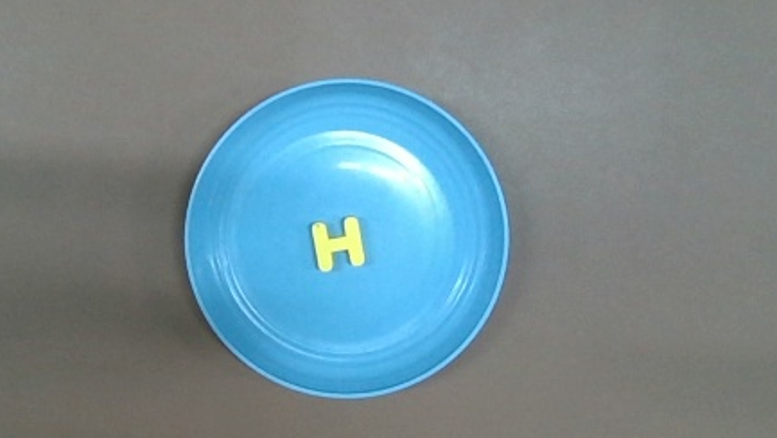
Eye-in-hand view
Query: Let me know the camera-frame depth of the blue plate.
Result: 17.3 inches
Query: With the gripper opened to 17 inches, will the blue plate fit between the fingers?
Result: Yes
